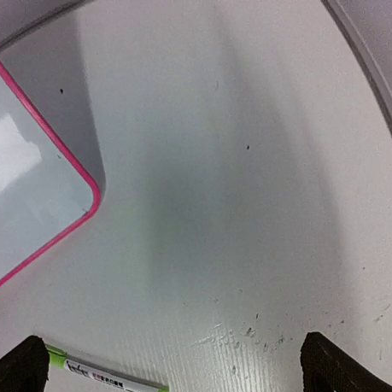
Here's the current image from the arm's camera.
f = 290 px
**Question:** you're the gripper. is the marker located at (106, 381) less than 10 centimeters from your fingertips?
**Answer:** no

